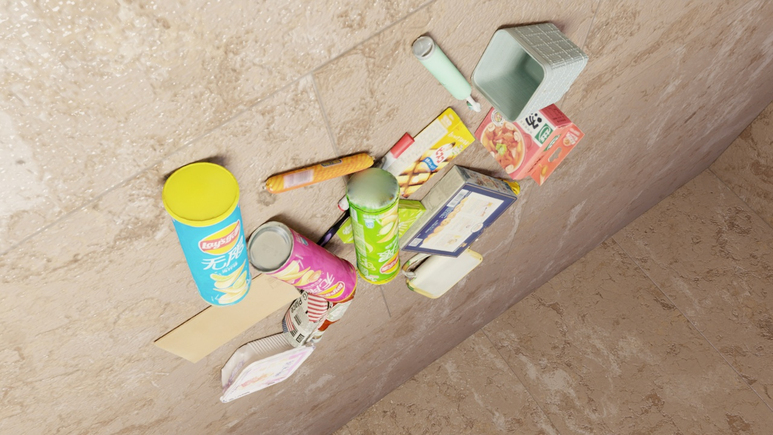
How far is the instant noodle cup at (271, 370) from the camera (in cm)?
107.7
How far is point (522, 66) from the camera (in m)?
0.675
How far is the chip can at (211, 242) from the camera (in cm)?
61.7
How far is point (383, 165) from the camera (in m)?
0.763
